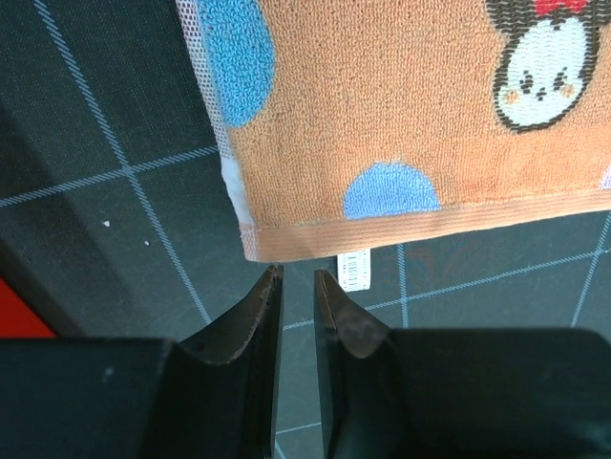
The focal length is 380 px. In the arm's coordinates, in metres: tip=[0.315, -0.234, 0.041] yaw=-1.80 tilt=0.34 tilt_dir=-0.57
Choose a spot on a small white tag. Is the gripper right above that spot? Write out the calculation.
Small white tag: at (355, 263)
Going straight down, the gripper lands at: (293, 252)
Error right in the picture ≈ 0.030 m
Error up in the picture ≈ -0.013 m
Picture right, in the arm's axes = (cos(yaw), sin(yaw)) = (cos(-1.80), sin(-1.80)) = (-0.227, -0.974)
Picture up, in the arm's axes = (-sin(yaw), cos(yaw)) = (0.974, -0.227)
Move = error right × picture right + error up × picture up = 0.030 × (-0.227, -0.974) + (-0.013) × (0.974, -0.227) = (-0.019, -0.026) m
Goal = tip + move = (0.315, -0.234) + (-0.019, -0.026) = (0.296, -0.260) m
Length of the move = √((-0.019)² + (-0.026)²) = 0.032 m
Lined up (within 0.02 m)? 0.032 ≥ 0.02, so no
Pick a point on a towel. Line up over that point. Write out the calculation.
Towel: at (376, 123)
Going straight down, the gripper lands at: (293, 252)
Error right in the picture ≈ 0.031 m
Error up in the picture ≈ 0.056 m
Picture right, in the arm's axes = (cos(yaw), sin(yaw)) = (cos(-1.80), sin(-1.80)) = (-0.227, -0.974)
Picture up, in the arm's axes = (-sin(yaw), cos(yaw)) = (0.974, -0.227)
Move = error right × picture right + error up × picture up = 0.031 × (-0.227, -0.974) + 0.056 × (0.974, -0.227) = (0.048, -0.043) m
Goal = tip + move = (0.315, -0.234) + (0.048, -0.043) = (0.363, -0.277) m
Length of the move = √(0.048² + (-0.043)²) = 0.064 m
Lined up before the move (within 0.02 m)? 0.064 ≥ 0.02, so no
